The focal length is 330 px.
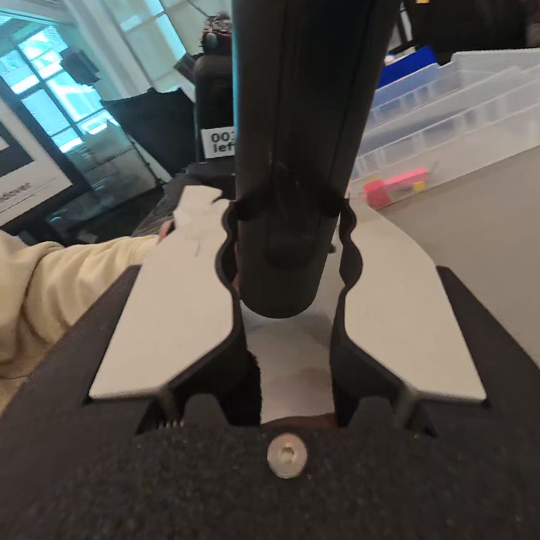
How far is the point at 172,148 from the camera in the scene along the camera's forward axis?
1.246 meters

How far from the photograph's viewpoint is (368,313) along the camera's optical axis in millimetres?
78

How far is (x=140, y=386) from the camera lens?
0.067 m

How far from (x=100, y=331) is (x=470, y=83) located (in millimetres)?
583

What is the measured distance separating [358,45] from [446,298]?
0.069 m

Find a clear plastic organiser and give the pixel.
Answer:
(472, 108)

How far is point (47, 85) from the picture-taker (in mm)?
4246

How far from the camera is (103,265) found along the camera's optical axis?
0.388m

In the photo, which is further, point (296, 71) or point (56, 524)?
point (296, 71)

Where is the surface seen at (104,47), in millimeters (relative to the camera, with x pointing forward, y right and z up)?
(4322, -2272, 3088)

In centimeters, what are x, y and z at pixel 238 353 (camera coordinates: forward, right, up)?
(7.7, -0.7, -1.8)

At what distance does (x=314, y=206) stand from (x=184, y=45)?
220.05 inches

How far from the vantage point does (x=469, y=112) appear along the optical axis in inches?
12.80

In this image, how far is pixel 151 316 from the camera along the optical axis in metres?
0.080

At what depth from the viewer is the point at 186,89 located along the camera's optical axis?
4.638 m

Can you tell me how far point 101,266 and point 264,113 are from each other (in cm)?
35.4
